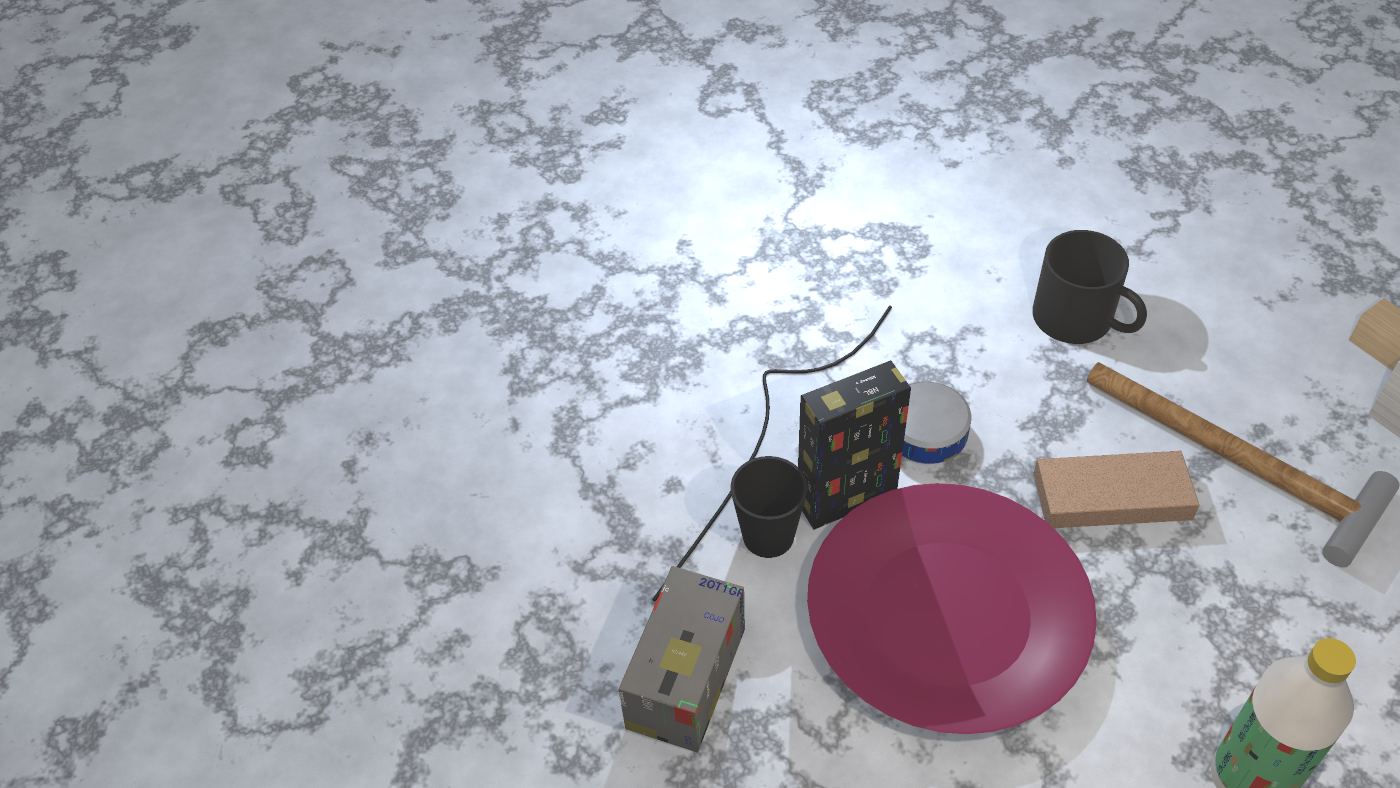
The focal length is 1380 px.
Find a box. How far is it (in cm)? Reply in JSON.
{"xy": [683, 658], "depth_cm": 117.5}
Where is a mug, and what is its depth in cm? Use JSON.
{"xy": [1082, 305], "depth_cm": 143.4}
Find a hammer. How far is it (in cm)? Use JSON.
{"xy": [1264, 465], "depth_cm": 134.6}
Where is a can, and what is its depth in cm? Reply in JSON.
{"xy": [935, 423], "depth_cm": 137.7}
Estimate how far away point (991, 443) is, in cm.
140.3
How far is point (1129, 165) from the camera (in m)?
1.65
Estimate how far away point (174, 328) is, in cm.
154.0
